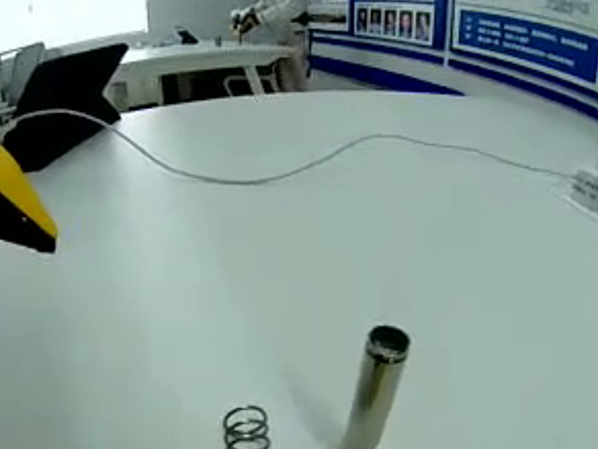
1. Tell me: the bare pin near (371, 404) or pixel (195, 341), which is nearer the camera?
bare pin near (371, 404)
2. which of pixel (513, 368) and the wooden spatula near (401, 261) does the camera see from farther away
No wooden spatula in this image.
